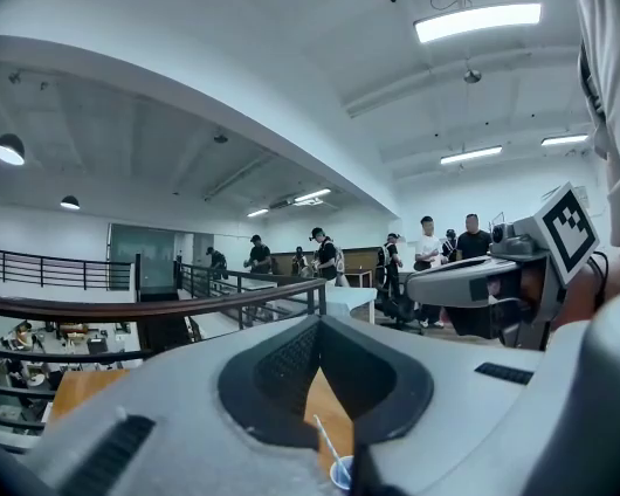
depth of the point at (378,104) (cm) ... 205
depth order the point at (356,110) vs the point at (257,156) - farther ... point at (257,156)
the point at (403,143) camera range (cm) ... 322
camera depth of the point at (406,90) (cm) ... 176
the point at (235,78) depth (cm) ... 92
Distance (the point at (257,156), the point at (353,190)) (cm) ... 259
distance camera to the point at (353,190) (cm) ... 253
